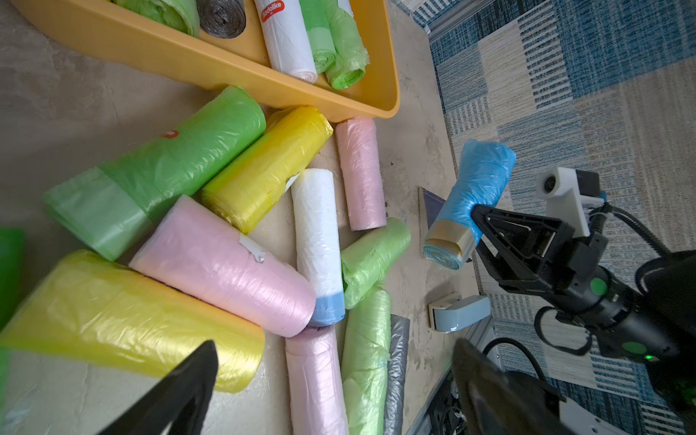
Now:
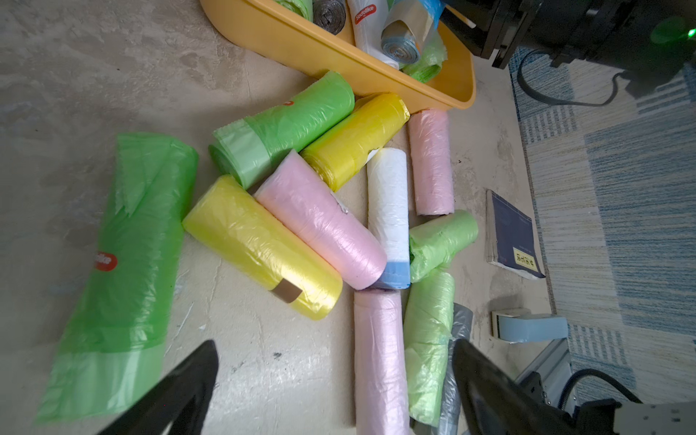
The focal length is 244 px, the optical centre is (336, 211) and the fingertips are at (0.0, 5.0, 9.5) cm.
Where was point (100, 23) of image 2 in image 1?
out of view
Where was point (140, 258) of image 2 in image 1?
out of view
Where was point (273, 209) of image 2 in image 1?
[161, 278]
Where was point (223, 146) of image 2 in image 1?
[63, 215]
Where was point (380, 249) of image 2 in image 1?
[309, 288]
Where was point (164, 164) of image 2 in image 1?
out of view
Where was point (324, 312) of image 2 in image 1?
[247, 378]
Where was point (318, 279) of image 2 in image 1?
[233, 344]
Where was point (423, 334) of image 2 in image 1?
[362, 361]
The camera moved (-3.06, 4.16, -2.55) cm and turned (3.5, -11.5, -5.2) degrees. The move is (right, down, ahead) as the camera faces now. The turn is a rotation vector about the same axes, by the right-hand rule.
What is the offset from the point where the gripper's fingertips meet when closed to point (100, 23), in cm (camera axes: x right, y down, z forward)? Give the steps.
Match in image 1: out of view, so can't triangulate
Depth by eye ≈ 16.9 cm
Right of the camera ≈ -16.4 cm
Down from the camera ≈ -12.3 cm
Offset = (right, down, depth) - fingertips = (-16.4, -12.3, 16.9) - (0.0, 5.0, 9.5) = (-16.4, -17.3, 7.4) cm
Between the fingers? no
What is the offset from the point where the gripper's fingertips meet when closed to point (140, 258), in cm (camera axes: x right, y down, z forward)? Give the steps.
Match in image 1: out of view, so can't triangulate
Depth by eye ≈ 13.5 cm
Right of the camera = (x - centre x) * depth / focal length = (140 - 336) * 13.5 / 244 = -10.8 cm
Down from the camera = (y - centre y) * depth / focal length = (258 - 211) * 13.5 / 244 = 2.6 cm
Offset = (right, down, depth) - fingertips = (-10.8, 2.6, 13.5) - (0.0, 5.0, 9.5) = (-10.8, -2.4, 4.0) cm
Between the fingers? no
